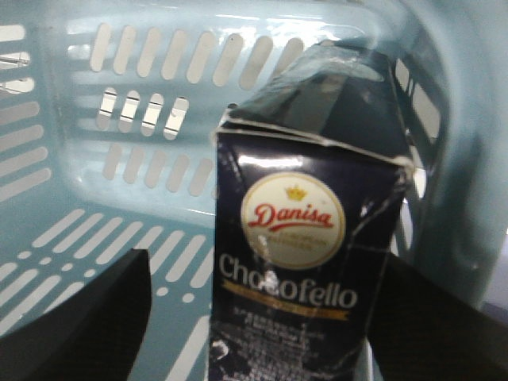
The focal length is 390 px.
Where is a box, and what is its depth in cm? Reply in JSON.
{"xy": [314, 166], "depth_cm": 7.6}
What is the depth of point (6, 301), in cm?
23.2
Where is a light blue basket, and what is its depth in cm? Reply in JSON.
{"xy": [117, 89], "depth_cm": 26.7}
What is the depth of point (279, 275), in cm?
8.7
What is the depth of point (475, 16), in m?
0.08
